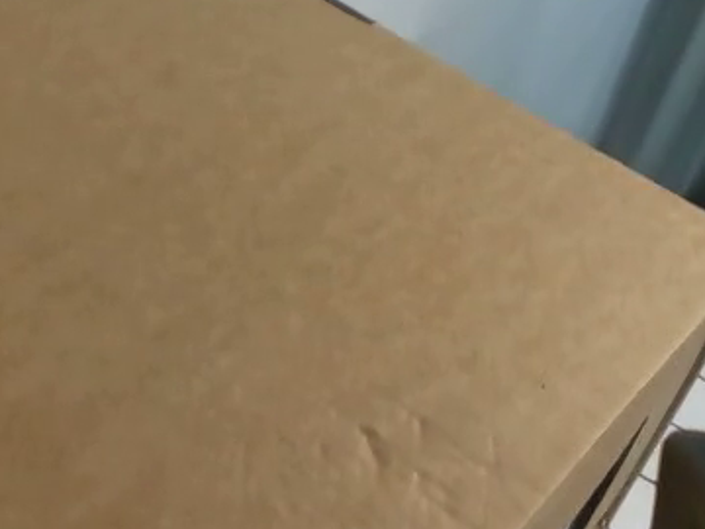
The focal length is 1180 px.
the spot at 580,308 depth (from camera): 28.5 cm
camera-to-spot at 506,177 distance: 31.5 cm
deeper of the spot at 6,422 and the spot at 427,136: the spot at 427,136
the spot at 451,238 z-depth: 29.4 cm
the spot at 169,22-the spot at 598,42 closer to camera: the spot at 169,22
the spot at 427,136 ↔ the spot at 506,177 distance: 2.4 cm
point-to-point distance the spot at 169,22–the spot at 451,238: 10.6 cm
